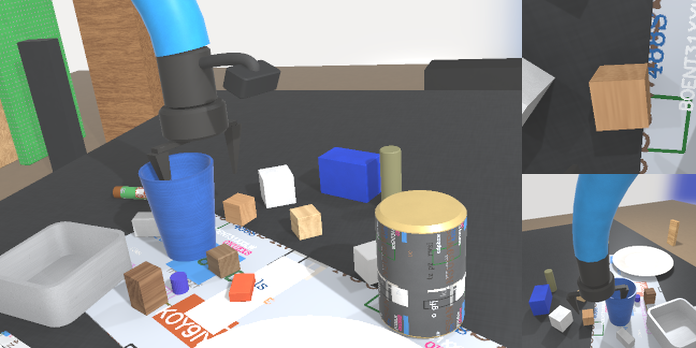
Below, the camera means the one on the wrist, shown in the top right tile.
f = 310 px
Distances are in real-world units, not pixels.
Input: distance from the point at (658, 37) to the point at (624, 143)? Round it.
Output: Around 8 cm.
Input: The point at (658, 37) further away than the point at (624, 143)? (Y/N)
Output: N.
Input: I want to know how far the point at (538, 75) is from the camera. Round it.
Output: Around 20 cm.
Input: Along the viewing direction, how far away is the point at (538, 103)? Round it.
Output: Around 22 cm.
